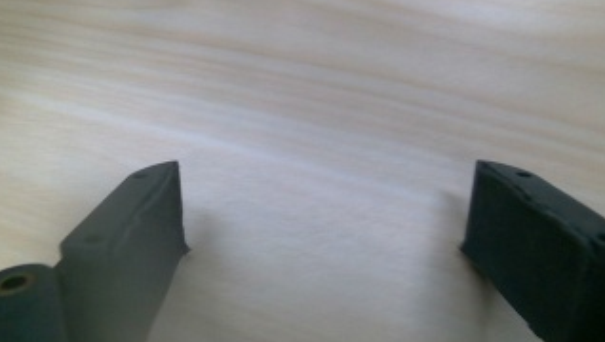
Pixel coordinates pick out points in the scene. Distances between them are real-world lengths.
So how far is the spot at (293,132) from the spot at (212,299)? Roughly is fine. 5 cm
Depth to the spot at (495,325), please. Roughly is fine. 10 cm
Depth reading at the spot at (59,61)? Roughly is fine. 13 cm
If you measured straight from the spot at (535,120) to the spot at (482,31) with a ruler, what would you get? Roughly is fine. 3 cm
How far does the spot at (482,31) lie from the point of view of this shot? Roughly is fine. 13 cm
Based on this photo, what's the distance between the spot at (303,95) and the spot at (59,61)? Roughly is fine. 8 cm
